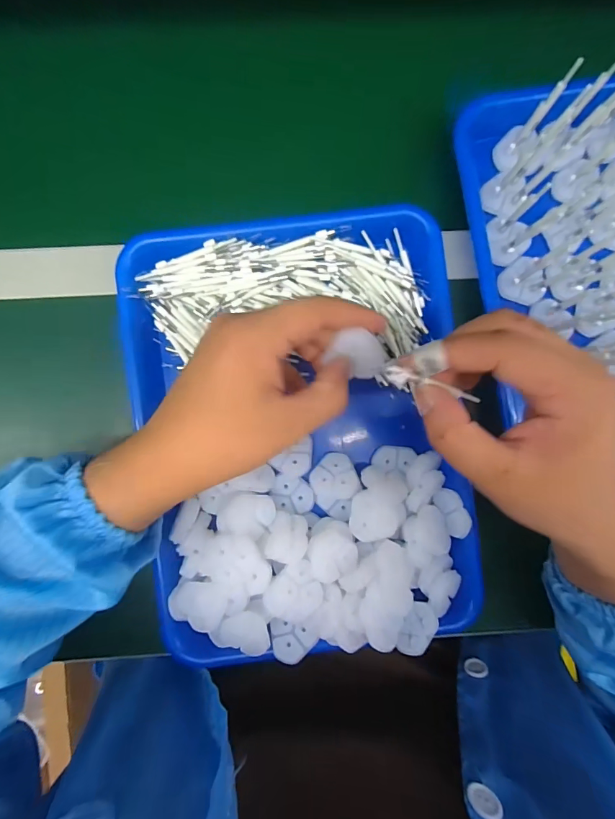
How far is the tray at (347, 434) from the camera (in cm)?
30.8
